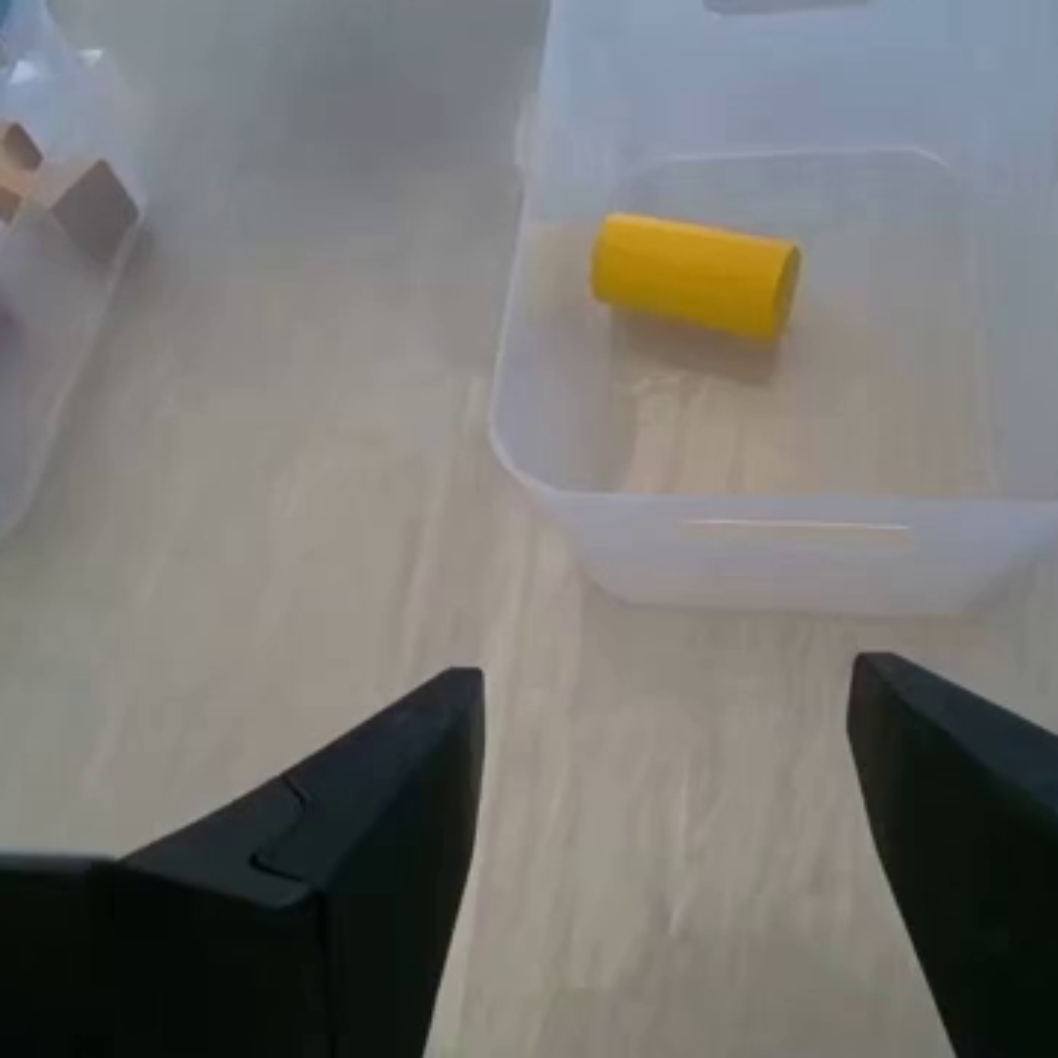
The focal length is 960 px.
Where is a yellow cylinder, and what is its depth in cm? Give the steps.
Location: (709, 277)
Edge pixels: (593, 254), (792, 294)
Apparent span = √((792 − 593)² + (294 − 254)²) = 203 px
Real span ≈ 6.3 cm
Depth = focal length × real span ÷ apparent span = 960 × 6.3 ÷ 203 = 29.8 cm
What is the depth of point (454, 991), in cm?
24.4
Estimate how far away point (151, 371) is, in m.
0.351
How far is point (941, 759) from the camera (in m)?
0.083
